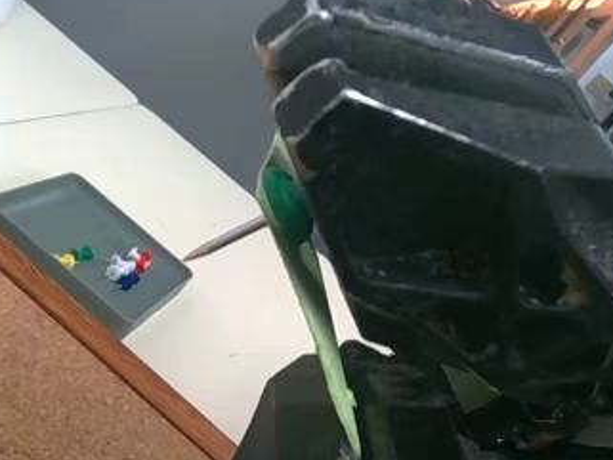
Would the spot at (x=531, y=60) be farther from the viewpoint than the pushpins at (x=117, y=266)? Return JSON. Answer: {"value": false}
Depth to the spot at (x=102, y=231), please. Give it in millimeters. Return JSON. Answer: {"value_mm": 417}
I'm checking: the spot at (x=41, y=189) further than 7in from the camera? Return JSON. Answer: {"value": true}
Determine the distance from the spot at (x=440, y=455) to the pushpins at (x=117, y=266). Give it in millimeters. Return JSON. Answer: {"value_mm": 347}
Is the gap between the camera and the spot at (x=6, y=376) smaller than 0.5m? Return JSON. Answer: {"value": true}
